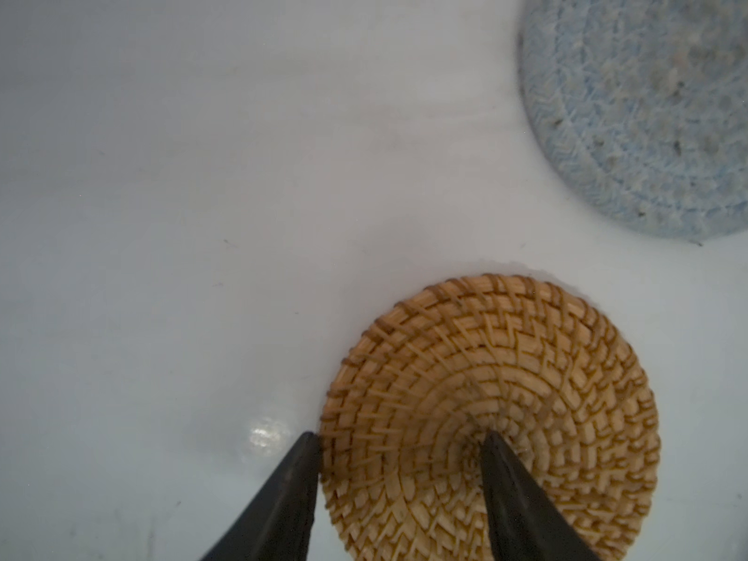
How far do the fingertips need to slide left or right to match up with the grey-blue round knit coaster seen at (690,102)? Right by 8.5 centimeters
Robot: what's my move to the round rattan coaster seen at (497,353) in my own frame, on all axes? Right by 2.9 centimeters; up by 2.6 centimeters; forward by 1.2 centimeters
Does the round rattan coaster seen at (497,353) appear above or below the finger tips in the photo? Above
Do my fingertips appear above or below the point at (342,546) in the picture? Above
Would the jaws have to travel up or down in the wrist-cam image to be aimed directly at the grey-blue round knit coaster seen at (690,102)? Up
